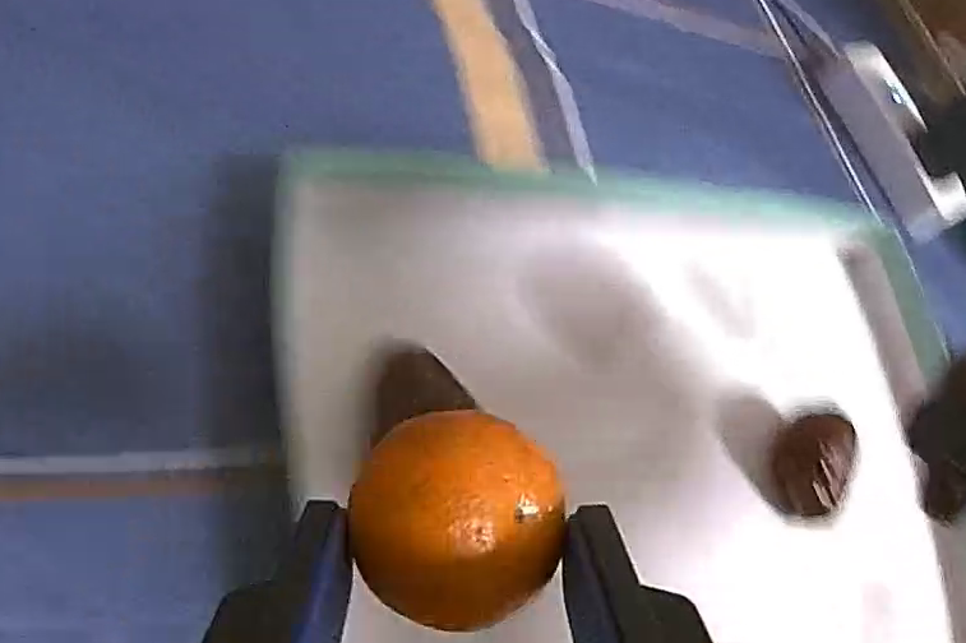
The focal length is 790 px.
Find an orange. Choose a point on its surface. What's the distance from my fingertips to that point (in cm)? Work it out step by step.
Where the fingertips would meet: at (444, 518), depth ≈ 13.1 cm
Orange: at (458, 527), depth ≈ 10.9 cm
Ahead = object depth - fingertip depth = 10.9 - 13.1 = -2.2 cm
Right of the fingertips ≈ 0.2 cm
Down from the fingertips ≈ -0.5 cm
Straight-line distance = sqrt(ahead^2 + right^2 + down^2) = sqrt((-2.2)^2 + 0.2^2 + (-0.5)^2) = 2.3 cm
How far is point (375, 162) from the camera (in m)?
0.240
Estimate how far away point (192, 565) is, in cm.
19.8
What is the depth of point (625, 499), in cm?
25.4
